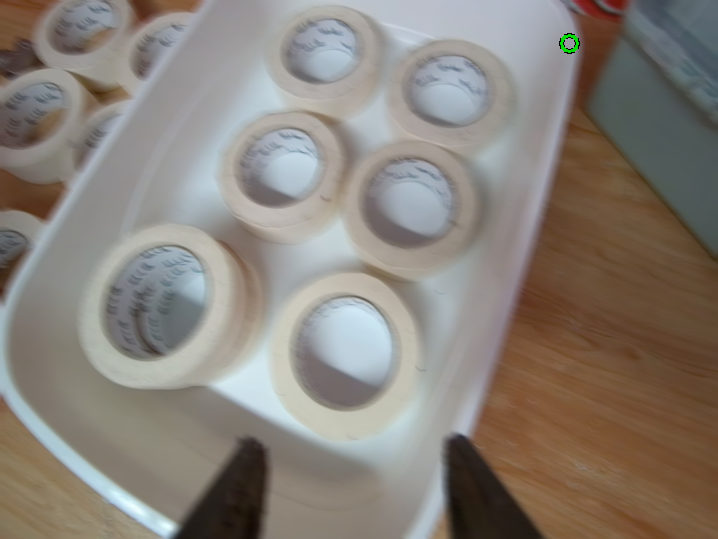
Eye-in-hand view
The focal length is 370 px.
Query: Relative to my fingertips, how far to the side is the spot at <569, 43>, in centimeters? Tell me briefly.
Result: Roughly 17.1 cm right for the spot at <569, 43>.
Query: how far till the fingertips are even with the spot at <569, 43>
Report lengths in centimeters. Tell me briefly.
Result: Estimated 27.0 cm.
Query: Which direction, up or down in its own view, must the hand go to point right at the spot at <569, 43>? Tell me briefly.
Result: I'd say up.
